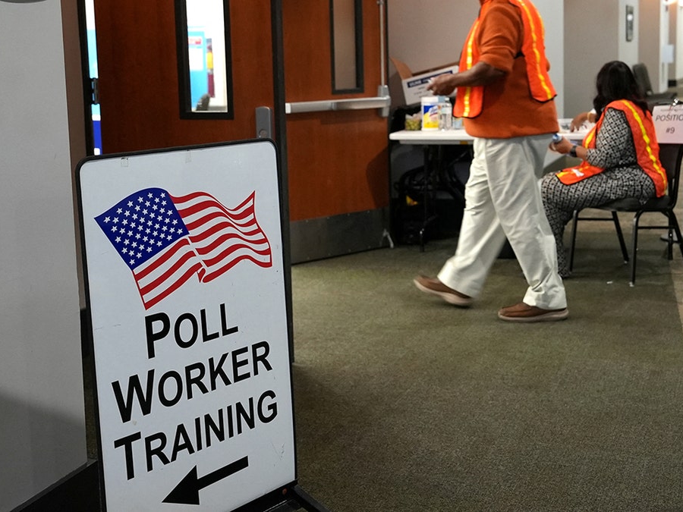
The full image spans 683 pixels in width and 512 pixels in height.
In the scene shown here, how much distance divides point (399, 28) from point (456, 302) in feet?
9.30

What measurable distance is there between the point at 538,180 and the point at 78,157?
6.87 ft

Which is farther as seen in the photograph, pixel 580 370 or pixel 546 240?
pixel 546 240

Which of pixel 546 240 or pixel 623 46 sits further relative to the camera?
pixel 623 46

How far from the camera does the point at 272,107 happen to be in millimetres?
3374

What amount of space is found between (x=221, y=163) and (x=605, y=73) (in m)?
3.32

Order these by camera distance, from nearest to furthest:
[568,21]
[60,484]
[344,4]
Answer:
[60,484], [344,4], [568,21]

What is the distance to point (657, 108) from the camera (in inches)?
210

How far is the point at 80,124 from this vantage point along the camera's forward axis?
424cm

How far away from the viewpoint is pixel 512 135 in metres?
4.09

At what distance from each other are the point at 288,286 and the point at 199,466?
51.6 inches

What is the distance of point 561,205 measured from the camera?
5054 mm

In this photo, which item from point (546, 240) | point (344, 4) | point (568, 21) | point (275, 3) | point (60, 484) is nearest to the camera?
point (60, 484)

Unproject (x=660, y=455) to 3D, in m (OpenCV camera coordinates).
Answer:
(0.95, 0.59, 2.80)

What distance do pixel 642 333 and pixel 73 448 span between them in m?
2.63

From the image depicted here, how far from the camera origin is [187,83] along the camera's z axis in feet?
11.8

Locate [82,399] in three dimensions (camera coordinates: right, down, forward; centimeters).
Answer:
(-64, 36, 234)

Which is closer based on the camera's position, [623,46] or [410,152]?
[410,152]

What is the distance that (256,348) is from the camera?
2.02m

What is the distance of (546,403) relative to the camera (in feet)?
10.7

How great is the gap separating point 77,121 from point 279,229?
244 centimetres

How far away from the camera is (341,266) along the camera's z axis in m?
5.66

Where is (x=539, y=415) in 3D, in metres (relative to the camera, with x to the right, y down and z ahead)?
(0.66, 0.53, 3.14)
